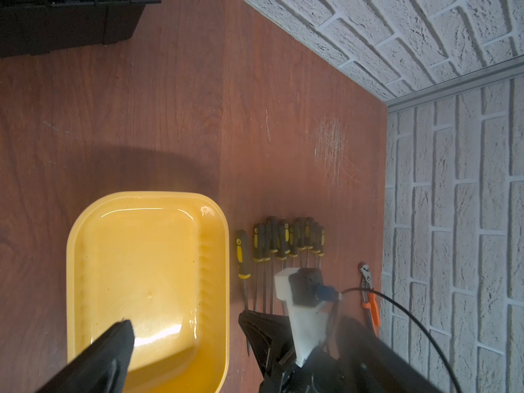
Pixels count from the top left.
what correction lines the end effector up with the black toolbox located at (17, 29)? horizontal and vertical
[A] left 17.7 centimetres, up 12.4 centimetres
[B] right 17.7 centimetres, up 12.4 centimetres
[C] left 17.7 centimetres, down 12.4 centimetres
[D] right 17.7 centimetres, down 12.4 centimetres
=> A
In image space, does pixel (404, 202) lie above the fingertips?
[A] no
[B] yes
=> B
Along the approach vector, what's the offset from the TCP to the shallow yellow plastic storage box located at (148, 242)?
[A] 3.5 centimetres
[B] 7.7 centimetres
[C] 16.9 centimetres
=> C
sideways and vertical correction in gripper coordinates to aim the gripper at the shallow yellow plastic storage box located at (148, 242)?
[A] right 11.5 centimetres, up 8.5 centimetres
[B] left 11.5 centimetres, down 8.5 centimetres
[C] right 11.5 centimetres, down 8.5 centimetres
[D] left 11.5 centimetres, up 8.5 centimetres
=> B
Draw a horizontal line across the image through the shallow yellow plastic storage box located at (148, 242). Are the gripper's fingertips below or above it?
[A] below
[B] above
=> A
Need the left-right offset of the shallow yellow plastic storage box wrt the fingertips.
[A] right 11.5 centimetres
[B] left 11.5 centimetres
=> B
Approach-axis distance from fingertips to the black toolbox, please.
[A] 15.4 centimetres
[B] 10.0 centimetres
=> A
